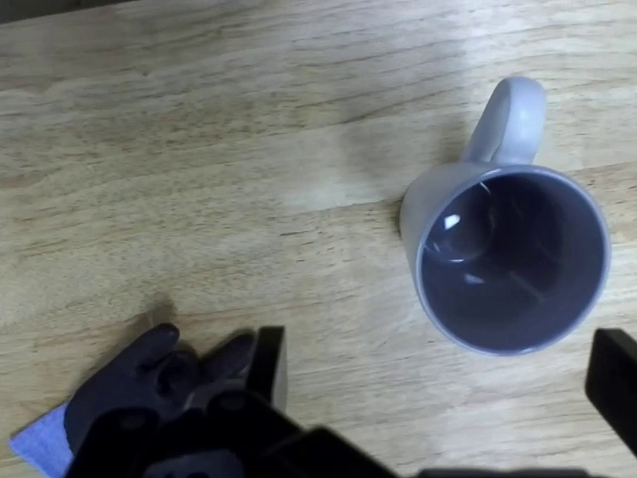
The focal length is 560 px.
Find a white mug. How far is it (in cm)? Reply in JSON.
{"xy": [510, 270], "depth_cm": 32.3}
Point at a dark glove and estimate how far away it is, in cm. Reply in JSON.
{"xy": [108, 392], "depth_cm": 38.1}
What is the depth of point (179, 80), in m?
0.342
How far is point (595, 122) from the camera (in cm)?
34.8
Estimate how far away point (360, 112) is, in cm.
34.7
